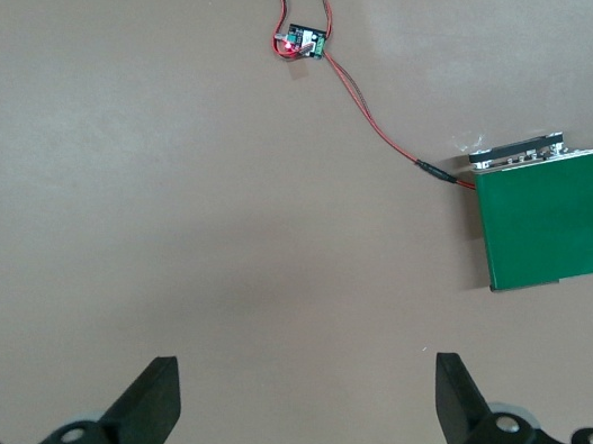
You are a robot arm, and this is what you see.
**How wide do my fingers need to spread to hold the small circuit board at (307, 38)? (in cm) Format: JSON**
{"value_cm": 3.5}

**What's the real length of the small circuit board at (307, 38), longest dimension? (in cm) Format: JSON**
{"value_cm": 4.9}

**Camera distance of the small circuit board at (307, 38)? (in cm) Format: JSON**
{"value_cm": 55.9}

